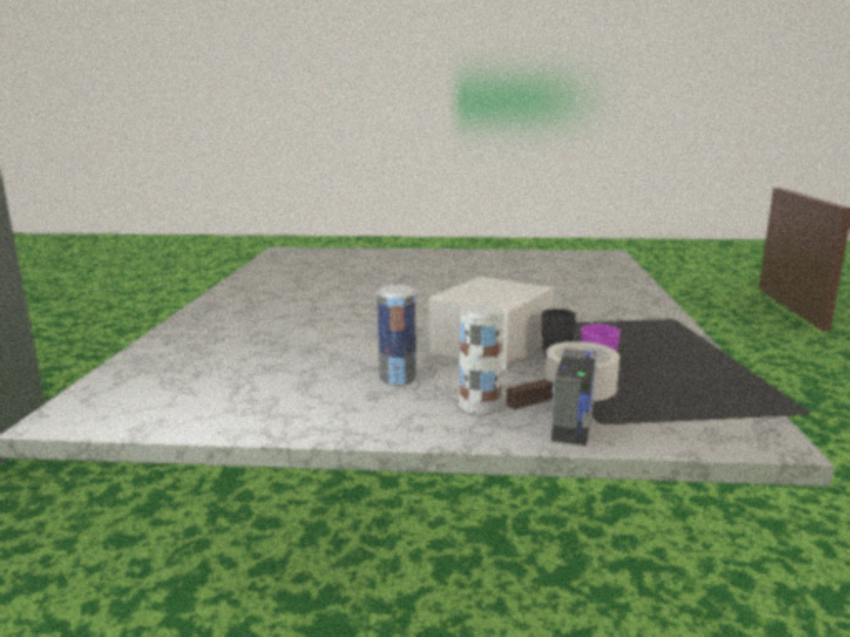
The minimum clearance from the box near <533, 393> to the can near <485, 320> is 0.8cm.
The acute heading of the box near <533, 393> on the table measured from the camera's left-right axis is 30 degrees.
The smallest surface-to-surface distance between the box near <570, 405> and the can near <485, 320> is 7.2cm.
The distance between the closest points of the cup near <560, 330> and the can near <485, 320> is 15.6cm.
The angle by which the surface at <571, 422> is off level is 90 degrees.
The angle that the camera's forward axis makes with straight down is 72 degrees.
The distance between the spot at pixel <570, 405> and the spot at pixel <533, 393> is 11.5cm.
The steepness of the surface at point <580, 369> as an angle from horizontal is 0 degrees.
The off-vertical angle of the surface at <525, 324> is 0 degrees.
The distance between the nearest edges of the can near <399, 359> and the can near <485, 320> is 9.2cm.
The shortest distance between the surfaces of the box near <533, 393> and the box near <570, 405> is 2.0cm.
